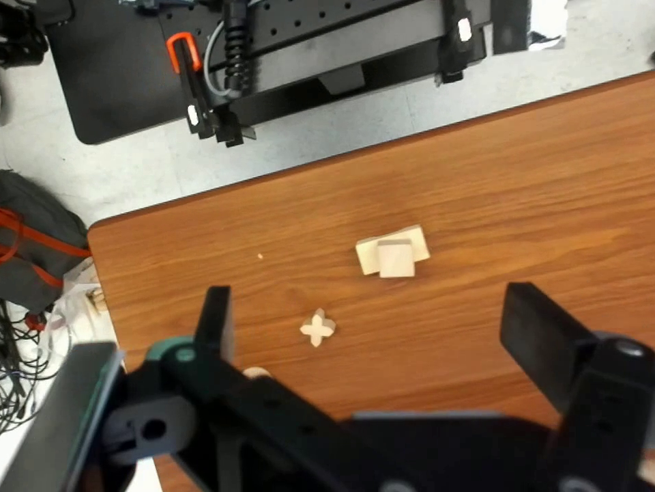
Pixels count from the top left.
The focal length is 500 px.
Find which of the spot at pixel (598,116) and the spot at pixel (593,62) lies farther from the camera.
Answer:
the spot at pixel (593,62)
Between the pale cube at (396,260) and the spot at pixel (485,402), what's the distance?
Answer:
18.3 centimeters
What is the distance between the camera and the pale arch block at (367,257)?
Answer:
46.8 centimeters
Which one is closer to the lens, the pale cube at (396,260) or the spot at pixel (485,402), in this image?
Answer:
the pale cube at (396,260)
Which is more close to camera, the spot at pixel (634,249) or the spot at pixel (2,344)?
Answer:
the spot at pixel (634,249)
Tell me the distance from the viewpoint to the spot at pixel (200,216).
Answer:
52.1 centimeters
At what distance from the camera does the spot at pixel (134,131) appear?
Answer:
54.9 centimeters
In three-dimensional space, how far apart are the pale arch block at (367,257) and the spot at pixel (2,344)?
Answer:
143.2 centimeters
